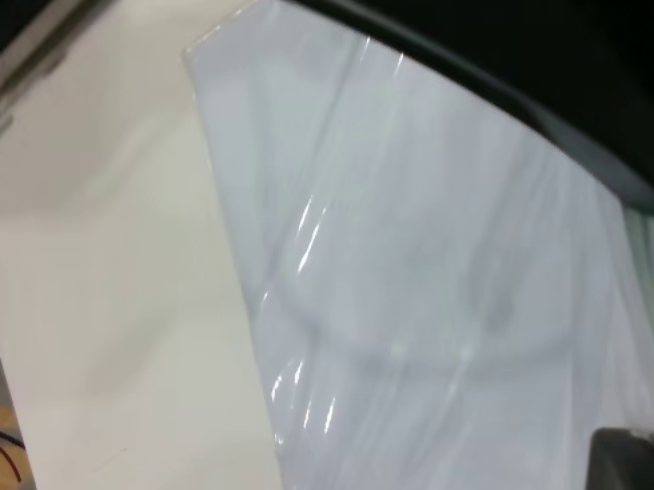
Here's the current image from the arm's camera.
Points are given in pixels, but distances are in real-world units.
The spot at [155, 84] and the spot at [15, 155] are 10.8cm apart.
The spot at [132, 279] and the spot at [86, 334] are 3.8cm apart.
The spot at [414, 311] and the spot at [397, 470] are 5.6cm apart.
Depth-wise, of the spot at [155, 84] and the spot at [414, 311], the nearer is the spot at [414, 311].
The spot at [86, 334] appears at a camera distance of 39.6cm.
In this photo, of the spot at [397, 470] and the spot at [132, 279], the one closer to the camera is the spot at [397, 470].
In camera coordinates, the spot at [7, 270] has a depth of 44.1cm.
